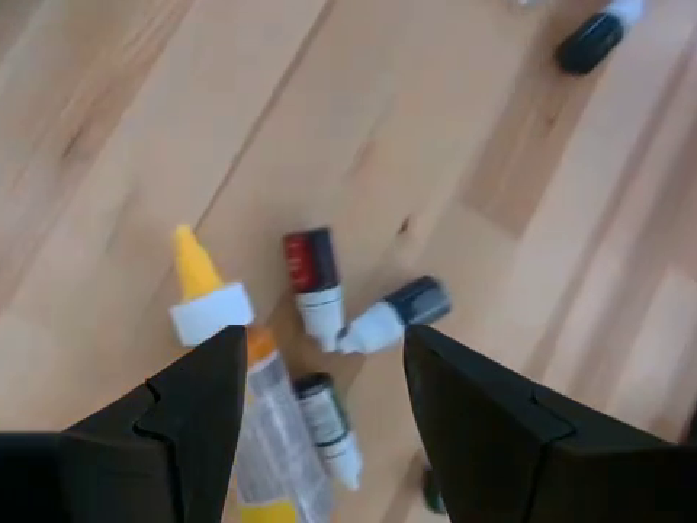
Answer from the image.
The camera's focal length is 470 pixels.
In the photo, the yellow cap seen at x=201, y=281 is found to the left of the gripper.
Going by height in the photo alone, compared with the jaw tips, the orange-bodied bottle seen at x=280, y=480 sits lower.
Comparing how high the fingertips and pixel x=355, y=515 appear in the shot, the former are higher.
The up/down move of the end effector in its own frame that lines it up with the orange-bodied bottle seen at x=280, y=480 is 68 millimeters down.
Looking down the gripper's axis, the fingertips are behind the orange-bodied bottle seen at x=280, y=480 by 29 millimeters.
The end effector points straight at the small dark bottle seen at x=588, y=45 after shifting 127 millimeters right and 77 millimeters up.
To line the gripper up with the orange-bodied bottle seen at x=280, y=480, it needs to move 12 millimeters left.
